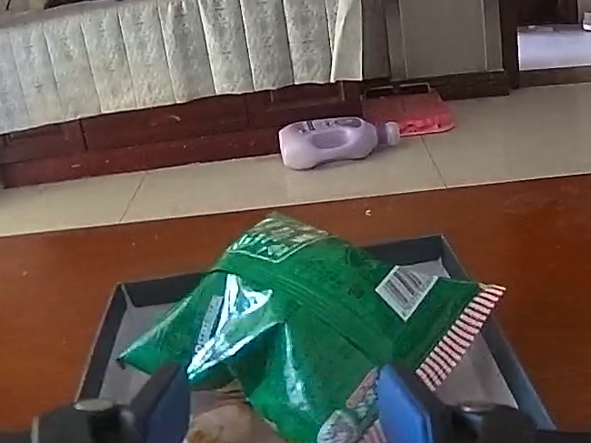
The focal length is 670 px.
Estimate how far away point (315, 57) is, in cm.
185.9
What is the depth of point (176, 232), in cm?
49.3
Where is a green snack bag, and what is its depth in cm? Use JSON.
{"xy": [295, 315], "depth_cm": 24.1}
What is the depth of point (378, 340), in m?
0.239
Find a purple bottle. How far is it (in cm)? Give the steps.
Location: (310, 143)
Edges: (280, 148), (398, 135)
Apparent size = √((398 - 280)² + (148 - 135)²) = 119 px
Actual size ≈ 34.1 cm
Depth = focal length × actual size / apparent size = 670 × 34.1 / 119 = 192.0 cm
